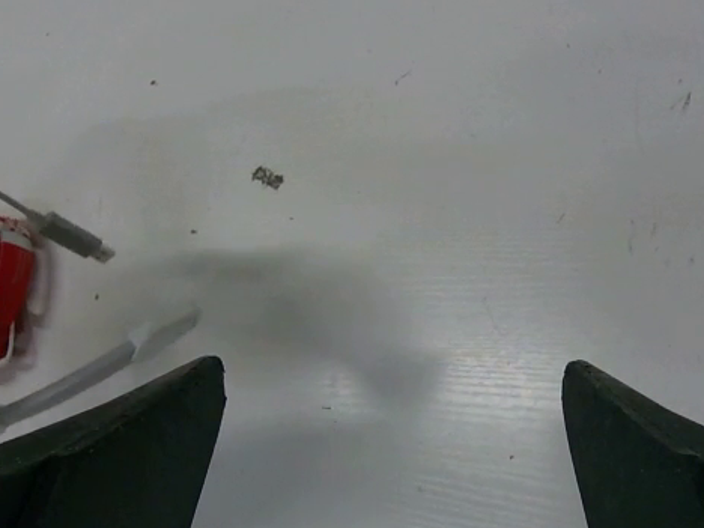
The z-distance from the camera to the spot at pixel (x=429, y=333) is 12.8 inches.
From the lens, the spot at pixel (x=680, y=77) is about 11.2 inches away.
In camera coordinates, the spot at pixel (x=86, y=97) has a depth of 21.8 inches.
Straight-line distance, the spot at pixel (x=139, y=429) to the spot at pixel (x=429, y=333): 9.2 inches.
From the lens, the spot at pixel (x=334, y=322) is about 14.2 inches away.
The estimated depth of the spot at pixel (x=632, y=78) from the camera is 11.7 inches.
